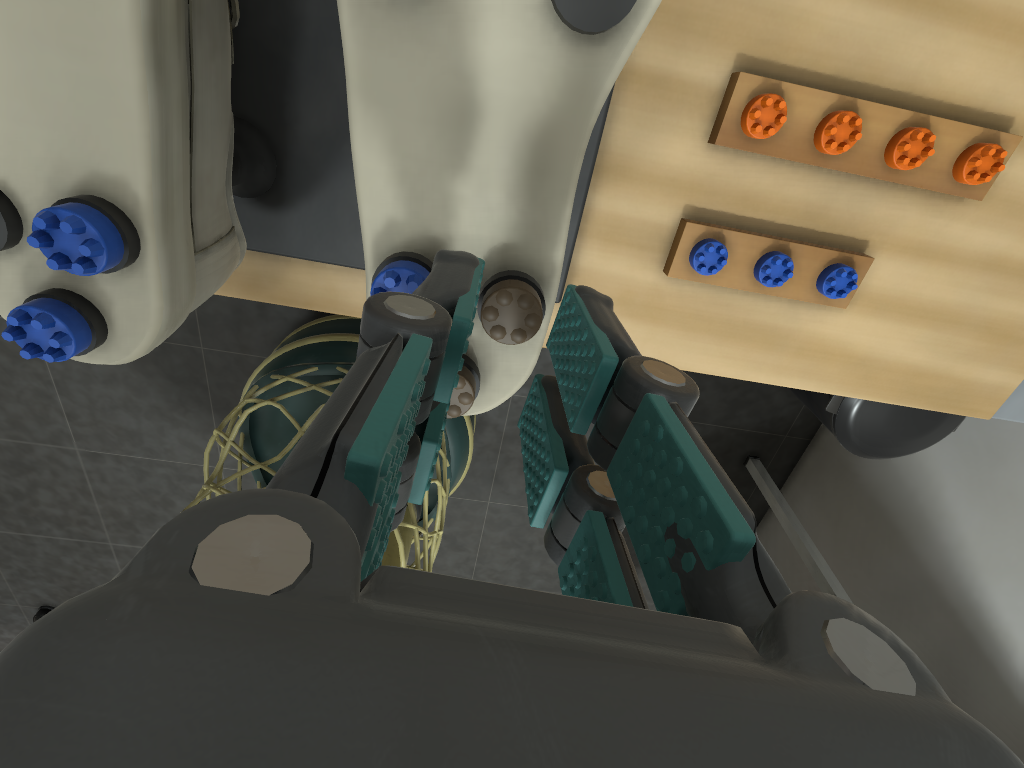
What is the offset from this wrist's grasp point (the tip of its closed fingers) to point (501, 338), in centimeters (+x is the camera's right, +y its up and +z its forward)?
(-0.1, 1.4, 4.1)

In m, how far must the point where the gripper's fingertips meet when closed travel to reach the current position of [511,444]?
1.25

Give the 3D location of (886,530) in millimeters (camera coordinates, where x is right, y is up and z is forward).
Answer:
(866, -339, 1097)

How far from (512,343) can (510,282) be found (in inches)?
0.85

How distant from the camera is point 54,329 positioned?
16.7 centimetres

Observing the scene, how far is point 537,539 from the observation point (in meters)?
1.57

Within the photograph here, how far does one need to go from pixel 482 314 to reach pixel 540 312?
0.02 m

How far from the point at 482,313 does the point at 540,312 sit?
2.0 centimetres

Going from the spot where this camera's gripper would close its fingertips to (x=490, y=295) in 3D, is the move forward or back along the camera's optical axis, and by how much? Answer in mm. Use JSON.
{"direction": "forward", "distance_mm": 33}

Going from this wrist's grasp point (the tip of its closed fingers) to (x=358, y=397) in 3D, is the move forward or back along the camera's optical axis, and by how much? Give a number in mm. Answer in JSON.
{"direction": "back", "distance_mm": 69}

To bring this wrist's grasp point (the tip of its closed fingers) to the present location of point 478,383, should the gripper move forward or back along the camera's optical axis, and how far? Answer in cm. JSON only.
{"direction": "forward", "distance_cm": 6.0}

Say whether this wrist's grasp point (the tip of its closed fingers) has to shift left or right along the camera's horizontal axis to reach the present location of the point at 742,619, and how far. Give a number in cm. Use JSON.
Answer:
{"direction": "right", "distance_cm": 2.9}

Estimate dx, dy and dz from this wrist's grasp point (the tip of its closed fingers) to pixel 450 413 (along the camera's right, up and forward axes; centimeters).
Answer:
(-2.2, -1.3, 5.6)

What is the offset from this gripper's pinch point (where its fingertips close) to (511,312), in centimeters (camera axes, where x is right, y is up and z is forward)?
(0.2, 2.3, 3.6)

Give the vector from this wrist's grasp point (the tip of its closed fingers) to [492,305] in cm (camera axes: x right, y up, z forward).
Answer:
(-0.4, 2.5, 3.5)

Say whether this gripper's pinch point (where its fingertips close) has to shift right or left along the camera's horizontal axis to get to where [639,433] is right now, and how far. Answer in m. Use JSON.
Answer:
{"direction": "right", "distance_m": 0.025}

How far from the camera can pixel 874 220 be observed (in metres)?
0.31

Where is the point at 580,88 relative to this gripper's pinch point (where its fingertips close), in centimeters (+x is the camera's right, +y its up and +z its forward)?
(2.3, 8.8, 1.4)

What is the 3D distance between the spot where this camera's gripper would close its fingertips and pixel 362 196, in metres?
0.08

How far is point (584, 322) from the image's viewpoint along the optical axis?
0.370ft
